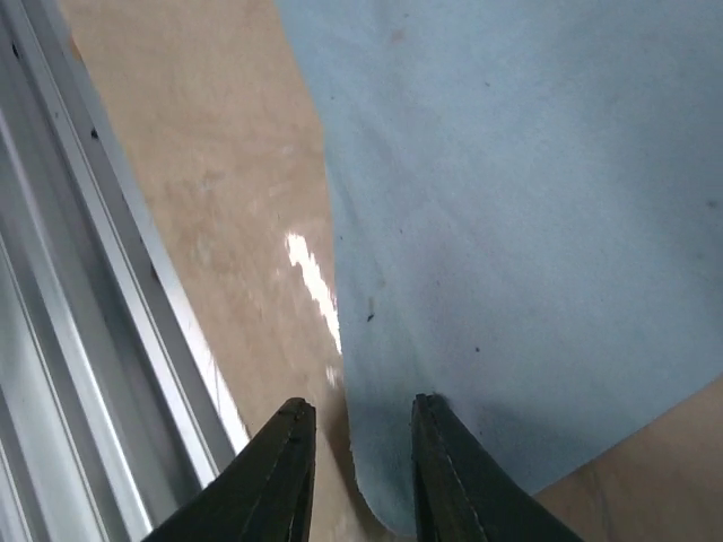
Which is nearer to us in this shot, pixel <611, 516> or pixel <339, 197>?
pixel <611, 516>
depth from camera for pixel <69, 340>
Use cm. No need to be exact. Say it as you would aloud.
thirteen centimetres
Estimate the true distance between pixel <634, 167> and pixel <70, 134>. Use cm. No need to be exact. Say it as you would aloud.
sixteen centimetres
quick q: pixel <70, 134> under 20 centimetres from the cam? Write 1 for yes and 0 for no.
1
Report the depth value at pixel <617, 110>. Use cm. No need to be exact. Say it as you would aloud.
nine centimetres
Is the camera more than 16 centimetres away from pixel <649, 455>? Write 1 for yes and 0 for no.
0
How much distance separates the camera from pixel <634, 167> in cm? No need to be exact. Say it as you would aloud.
nine centimetres
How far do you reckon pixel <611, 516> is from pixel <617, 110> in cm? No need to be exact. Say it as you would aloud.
eight centimetres
